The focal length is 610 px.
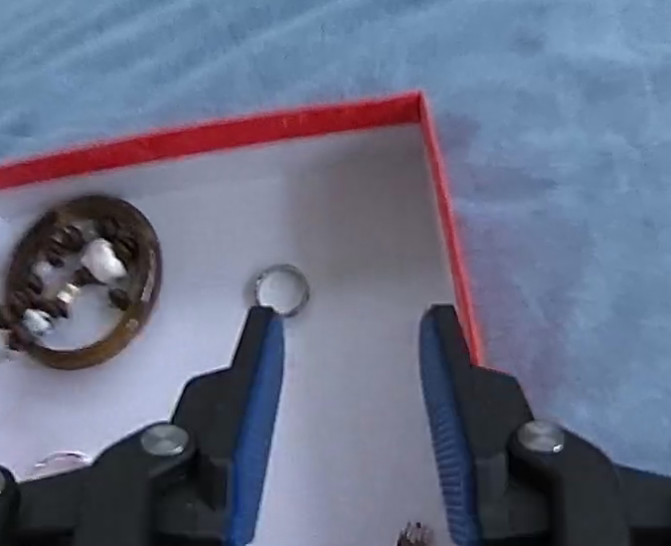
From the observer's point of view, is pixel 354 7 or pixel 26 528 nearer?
pixel 26 528

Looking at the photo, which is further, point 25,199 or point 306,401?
point 25,199

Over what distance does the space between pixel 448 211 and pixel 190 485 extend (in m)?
0.130

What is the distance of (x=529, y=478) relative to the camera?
0.249 feet

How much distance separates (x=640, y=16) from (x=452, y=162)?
12.9 cm

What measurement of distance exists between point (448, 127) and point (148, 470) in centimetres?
19.6

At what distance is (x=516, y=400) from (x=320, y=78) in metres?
0.207

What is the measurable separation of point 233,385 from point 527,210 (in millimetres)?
155

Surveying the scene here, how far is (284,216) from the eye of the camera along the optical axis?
0.237 meters

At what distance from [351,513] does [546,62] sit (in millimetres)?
197

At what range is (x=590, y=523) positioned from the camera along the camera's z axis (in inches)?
2.51

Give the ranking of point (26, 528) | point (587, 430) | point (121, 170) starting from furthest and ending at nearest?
point (121, 170)
point (587, 430)
point (26, 528)

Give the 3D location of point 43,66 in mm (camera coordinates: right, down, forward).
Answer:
(-168, -111, 304)

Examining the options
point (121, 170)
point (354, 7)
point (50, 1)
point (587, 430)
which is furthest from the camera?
point (50, 1)

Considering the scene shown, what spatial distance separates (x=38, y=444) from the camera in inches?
8.49

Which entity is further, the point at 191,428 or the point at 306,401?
the point at 306,401

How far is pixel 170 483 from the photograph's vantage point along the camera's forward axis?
0.077 meters

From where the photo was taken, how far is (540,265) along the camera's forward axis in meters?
0.208

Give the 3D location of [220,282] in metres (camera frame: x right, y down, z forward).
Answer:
(-0.044, 0.004, 0.231)

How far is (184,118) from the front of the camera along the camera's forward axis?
26.8 centimetres

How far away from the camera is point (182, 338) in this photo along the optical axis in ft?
0.737

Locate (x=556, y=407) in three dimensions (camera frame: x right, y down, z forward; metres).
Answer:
(0.071, 0.046, 0.188)

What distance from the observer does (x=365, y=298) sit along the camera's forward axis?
0.719ft
